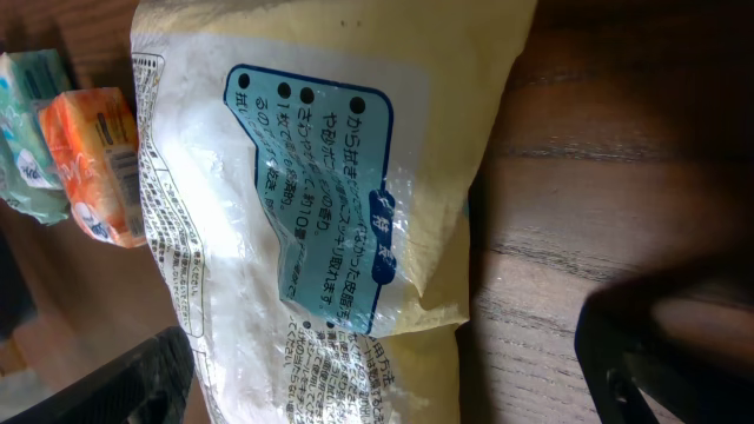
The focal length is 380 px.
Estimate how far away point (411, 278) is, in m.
0.081
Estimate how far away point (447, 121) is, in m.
0.064
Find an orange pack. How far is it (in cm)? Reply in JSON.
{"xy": [87, 124], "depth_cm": 16.7}
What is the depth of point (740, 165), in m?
0.070
